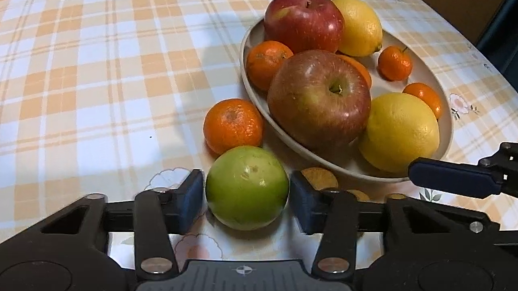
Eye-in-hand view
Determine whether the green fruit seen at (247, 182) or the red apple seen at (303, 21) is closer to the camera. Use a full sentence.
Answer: Weighing the green fruit seen at (247, 182) against the red apple seen at (303, 21) for camera distance, the nearer is the green fruit.
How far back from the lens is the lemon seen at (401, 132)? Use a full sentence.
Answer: The camera sees the lemon seen at (401, 132) at a depth of 6.6 inches.
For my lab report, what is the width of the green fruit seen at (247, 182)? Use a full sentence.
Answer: Width-wise, the green fruit seen at (247, 182) comes in at 1.6 inches.
